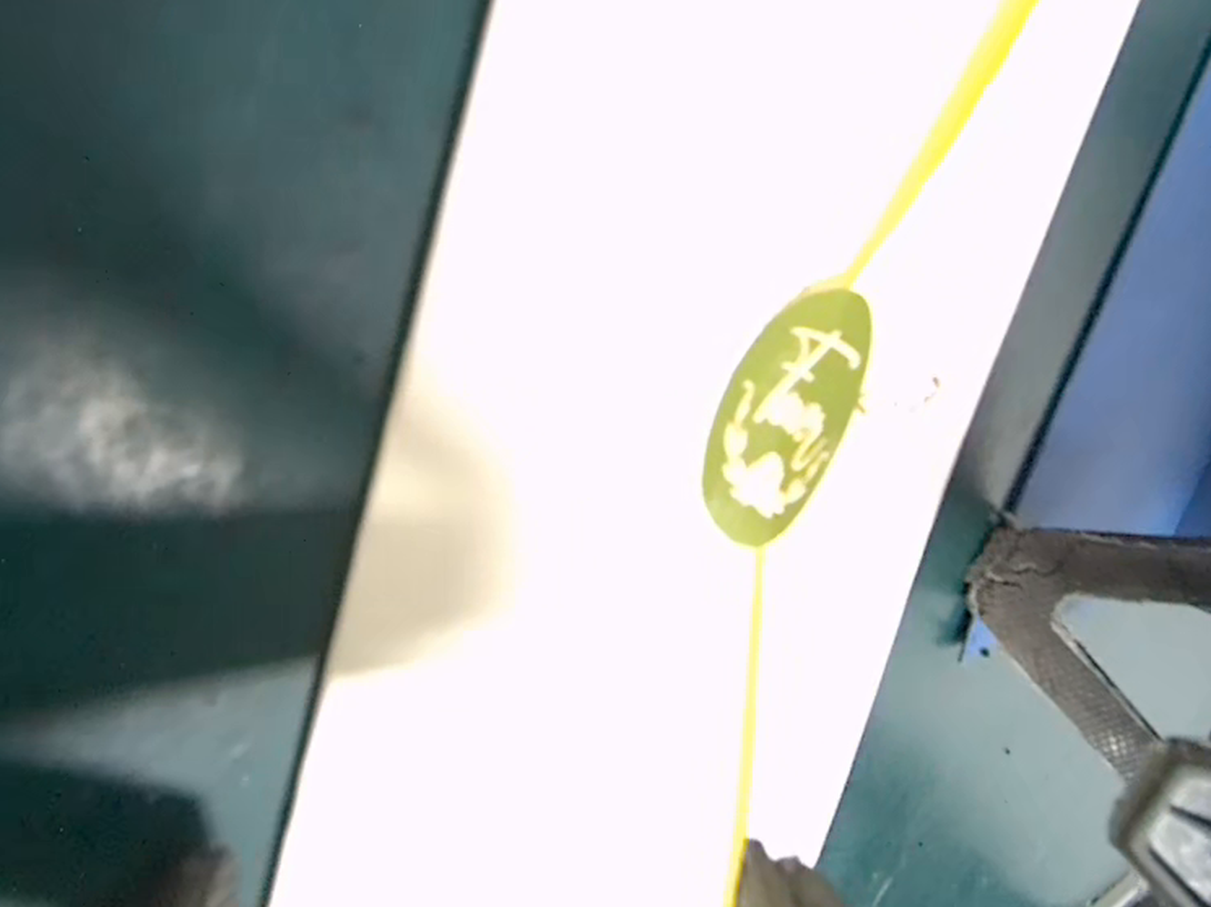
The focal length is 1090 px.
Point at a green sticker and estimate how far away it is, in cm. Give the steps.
Location: (792, 395)
Endpoints: (724, 533), (846, 290)
Apparent size = √((846 - 724)² + (533 - 290)²) = 272 px
True size ≈ 3.1 cm
Depth = focal length × true size / apparent size = 1090 × 3.1 / 272 = 12.4 cm
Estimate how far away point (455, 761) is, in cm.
11.2
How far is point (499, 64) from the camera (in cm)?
8.4
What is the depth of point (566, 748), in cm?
12.5
